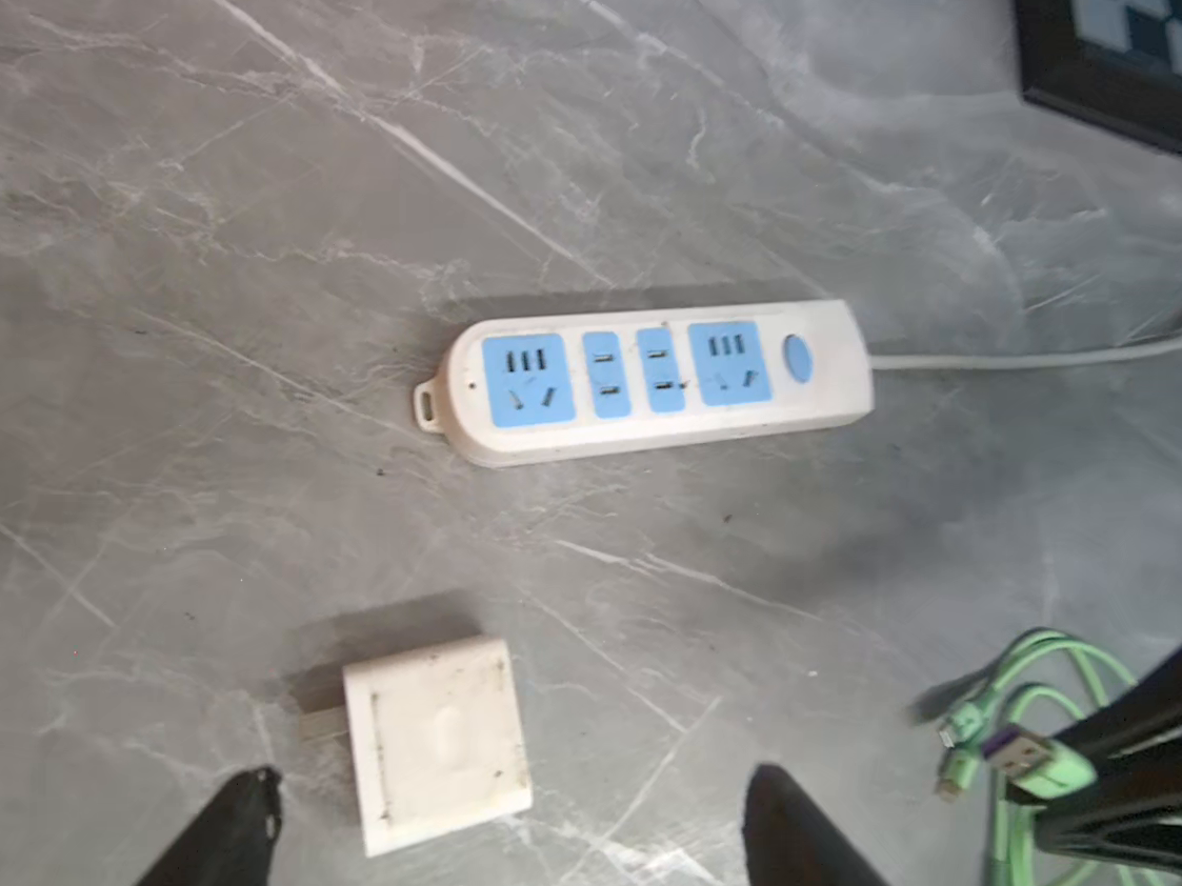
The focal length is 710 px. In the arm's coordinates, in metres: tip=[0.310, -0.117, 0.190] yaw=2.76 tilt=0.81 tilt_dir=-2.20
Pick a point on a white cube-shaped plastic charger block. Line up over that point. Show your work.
White cube-shaped plastic charger block: at (433, 713)
Spot straight below the gripper: (403, 712)
Gap right in the image ≈ 0.010 m
Gap up in the image ≈ 0.000 m
Image right, in the arm's axes = (cos(yaw), sin(yaw)) = (cos(2.76), sin(2.76)) = (-0.928, 0.372)
Image up, in the arm's axes = (-sin(yaw), cos(yaw)) = (-0.372, -0.928)
Move = gap right · image right + gap up · image up = 0.010 · (-0.928, 0.372) + 0.000 · (-0.372, -0.928) = (-0.009, 0.004) m
Goal = tip + move = (0.310, -0.117) + (-0.009, 0.004) = (0.301, -0.113) m
Length of the move = √((-0.009)² + 0.004²) = 0.010 m
Lined up already (within 0.02 m)? 0.010 < 0.02, so yes
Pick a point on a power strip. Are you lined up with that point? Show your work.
Power strip: at (545, 388)
Spot straight below the gripper: (403, 712)
Gap right in the image ≈ 0.050 m
Gap up in the image ≈ 0.109 m
Image right, in the arm's axes = (cos(yaw), sin(yaw)) = (cos(2.76), sin(2.76)) = (-0.928, 0.372)
Image up, in the arm's axes = (-sin(yaw), cos(yaw)) = (-0.372, -0.928)
Move = gap right · image right + gap up · image up = 0.050 · (-0.928, 0.372) + 0.109 · (-0.372, -0.928) = (-0.087, -0.083) m
Goal = tip + move = (0.310, -0.117) + (-0.087, -0.083) = (0.223, -0.200) m
Length of the move = √((-0.087)² + (-0.083)²) = 0.120 m
Lined up (within 0.02 m)? 0.120 ≥ 0.02, so no
